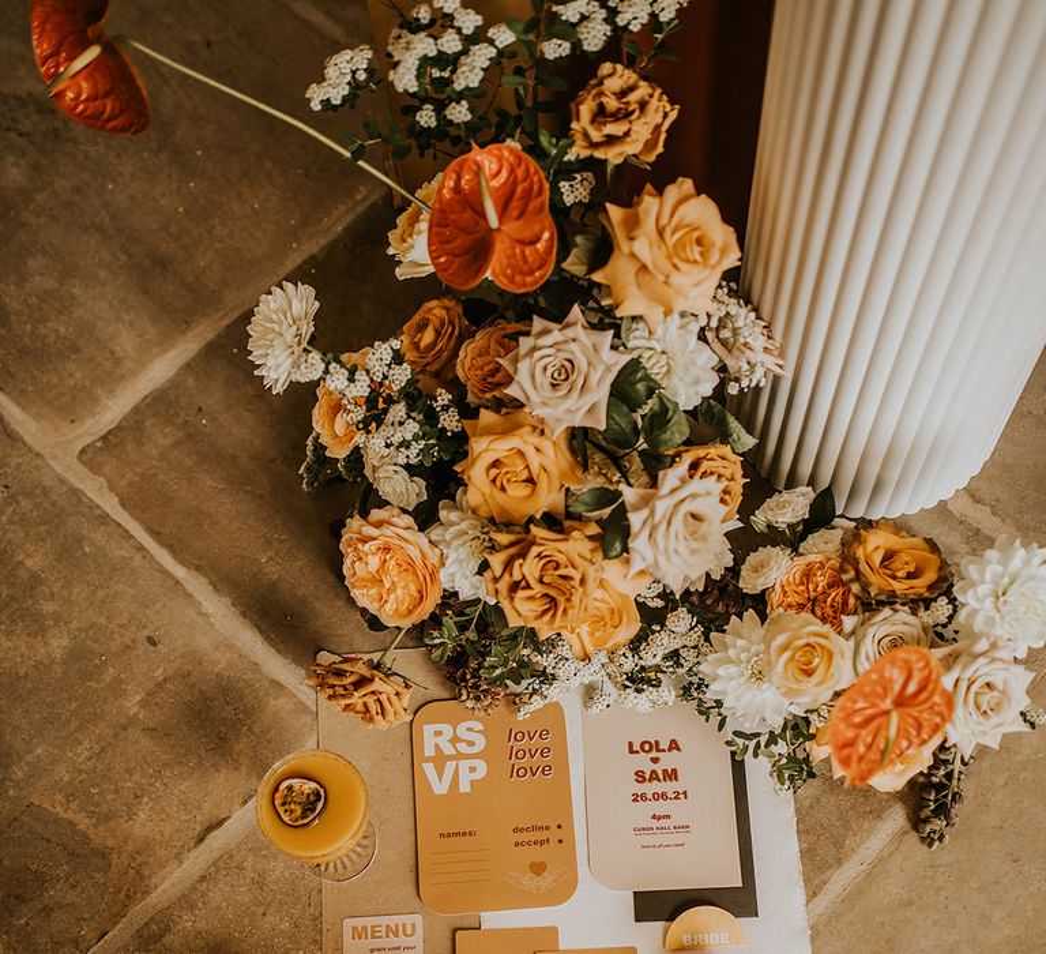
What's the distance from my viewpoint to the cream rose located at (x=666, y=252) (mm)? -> Approx. 997 mm
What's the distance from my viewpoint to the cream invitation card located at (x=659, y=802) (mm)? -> Approx. 1254 mm
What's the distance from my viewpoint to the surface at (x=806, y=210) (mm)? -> Approx. 1047 mm
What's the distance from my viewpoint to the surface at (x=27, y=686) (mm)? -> Approx. 1350 mm
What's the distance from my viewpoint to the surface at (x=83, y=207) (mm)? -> Approx. 1502 mm
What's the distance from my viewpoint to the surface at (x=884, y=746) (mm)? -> Approx. 964 mm
